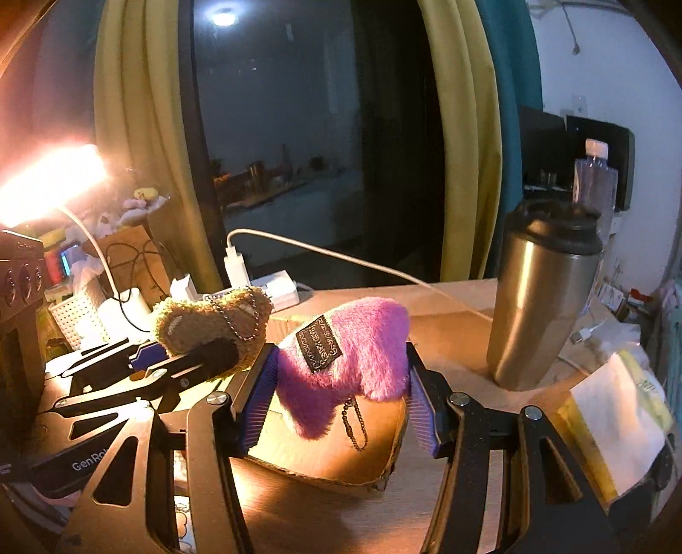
Which of the surface at (258,140) and the surface at (391,183) is the camera farther from?
surface at (391,183)
Range to the surface at (394,331) in inches? No need to be exact. Leave out the unit.
4
Estimate depth: the surface at (224,200). Use inches. No need to be exact. Leave out the unit.
26
How far is the surface at (295,55) located from the surface at (258,140) in inches? No need to be exact. Leave out the unit.
11
What is the distance between the camera and the surface at (295,55) in inches? No need to be exact. Leave out the unit.
21
